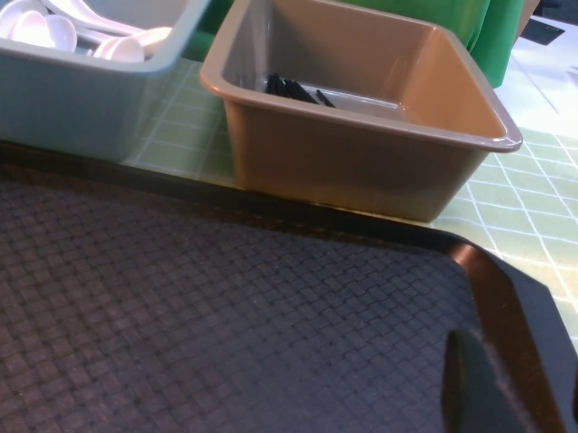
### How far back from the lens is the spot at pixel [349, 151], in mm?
394

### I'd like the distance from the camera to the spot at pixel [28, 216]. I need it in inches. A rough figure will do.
15

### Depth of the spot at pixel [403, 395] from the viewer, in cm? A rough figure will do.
29

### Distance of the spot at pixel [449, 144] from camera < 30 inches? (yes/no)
Yes

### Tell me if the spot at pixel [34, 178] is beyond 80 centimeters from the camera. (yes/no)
No

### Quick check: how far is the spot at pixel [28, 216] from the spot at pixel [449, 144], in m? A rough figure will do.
0.28

